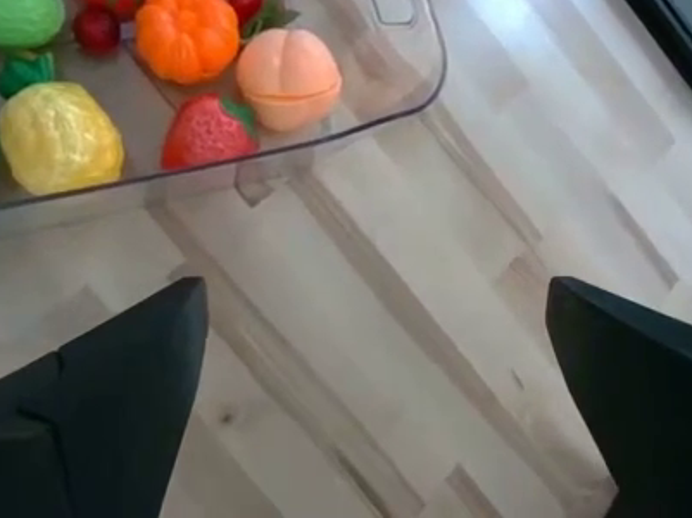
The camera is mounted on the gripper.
### Looking from the bottom of the picture upward, is the yellow fruit near column 57, row 132 seen later than the tiny pumpkin near column 188, row 25?
[A] yes
[B] no
[B] no

### Would the yellow fruit near column 57, row 132 appear on the right or left if this photo were shown unmirrored?
[A] left
[B] right
[A] left

### To set a block down between the yellow fruit near column 57, row 132 and the tiny pumpkin near column 188, row 25 in the image, which side of the yellow fruit near column 57, row 132 should it go on, right or left?
[A] left
[B] right
[B] right

